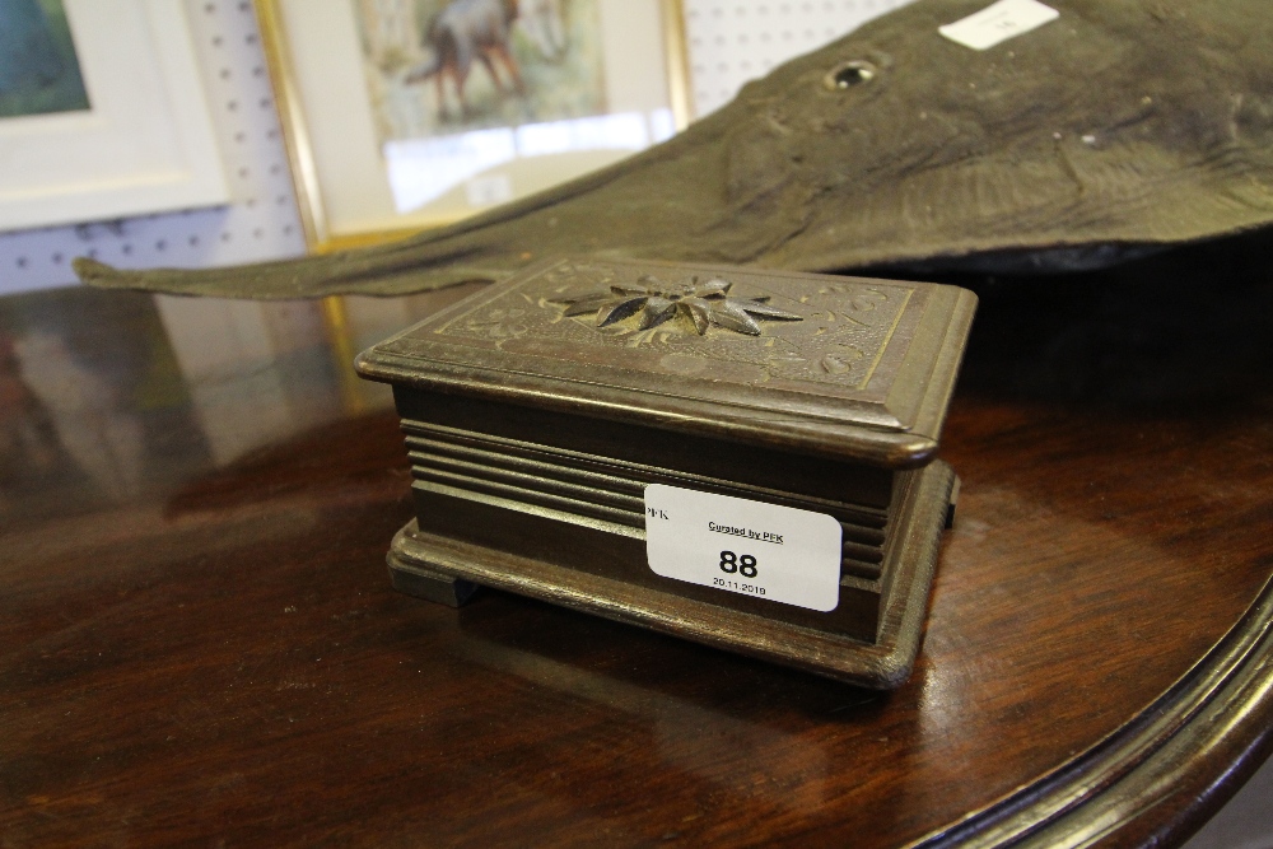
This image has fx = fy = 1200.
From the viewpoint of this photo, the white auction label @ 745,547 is 0.357 m away.
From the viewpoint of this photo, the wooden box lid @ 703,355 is 0.367 m away.
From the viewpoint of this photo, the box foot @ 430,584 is 0.411 m away.
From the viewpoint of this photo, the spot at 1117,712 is 0.342 m away.
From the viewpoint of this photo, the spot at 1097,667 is 0.360 m away.
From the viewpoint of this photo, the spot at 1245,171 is 0.510 m away.
